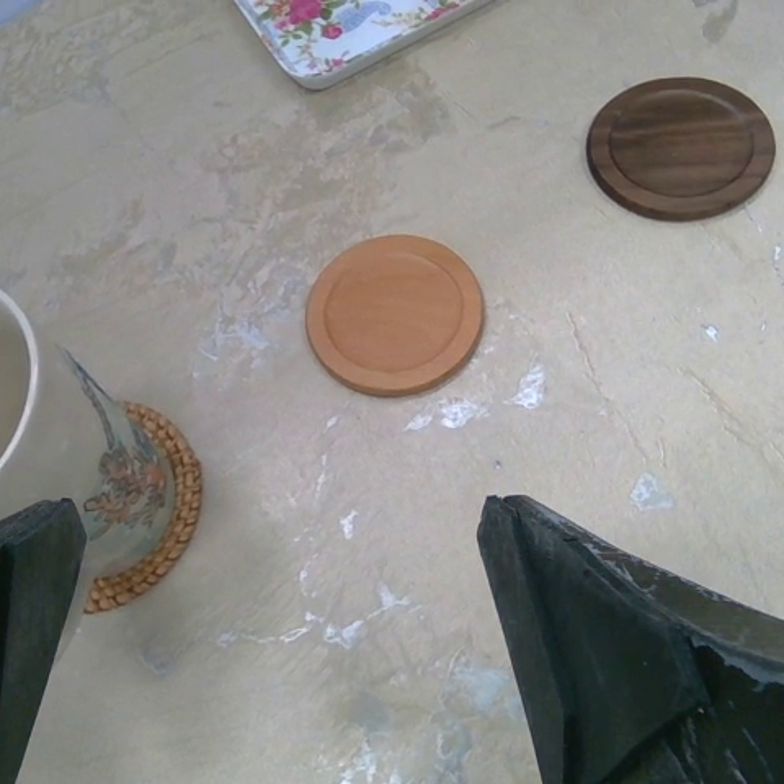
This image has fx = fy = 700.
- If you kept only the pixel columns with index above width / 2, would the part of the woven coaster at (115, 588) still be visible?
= no
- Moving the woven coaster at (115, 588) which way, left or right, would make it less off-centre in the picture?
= right
